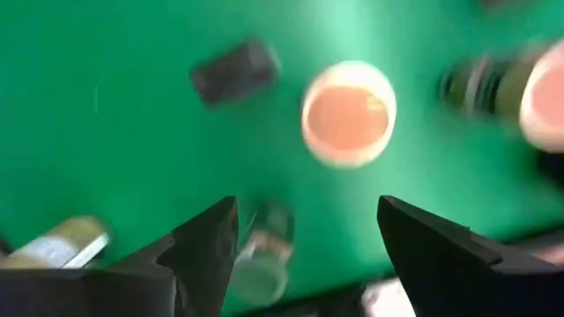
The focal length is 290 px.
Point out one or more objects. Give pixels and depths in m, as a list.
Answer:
- tan-topped jar (349, 112): 0.180 m

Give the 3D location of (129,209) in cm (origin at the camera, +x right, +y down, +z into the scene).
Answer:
(-18.1, 5.8, 33.4)

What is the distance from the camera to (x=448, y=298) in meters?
0.070

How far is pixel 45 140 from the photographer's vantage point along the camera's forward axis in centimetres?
31.1

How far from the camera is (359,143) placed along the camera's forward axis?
0.185 m

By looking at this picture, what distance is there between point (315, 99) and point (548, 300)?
0.147 metres

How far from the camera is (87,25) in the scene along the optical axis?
10.70 inches

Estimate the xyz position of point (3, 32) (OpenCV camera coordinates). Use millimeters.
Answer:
(-273, -125, 277)

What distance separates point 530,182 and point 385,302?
0.209 m

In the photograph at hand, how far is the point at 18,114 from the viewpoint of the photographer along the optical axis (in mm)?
303

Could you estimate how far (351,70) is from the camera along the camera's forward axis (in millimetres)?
174

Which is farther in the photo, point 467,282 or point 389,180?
point 389,180

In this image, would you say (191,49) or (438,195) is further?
(438,195)

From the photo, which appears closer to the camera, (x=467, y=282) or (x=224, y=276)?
(x=467, y=282)

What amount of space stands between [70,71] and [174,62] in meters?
0.109

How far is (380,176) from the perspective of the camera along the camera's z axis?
0.310 meters

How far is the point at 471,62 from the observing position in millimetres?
270

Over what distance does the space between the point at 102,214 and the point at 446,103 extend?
0.397 metres
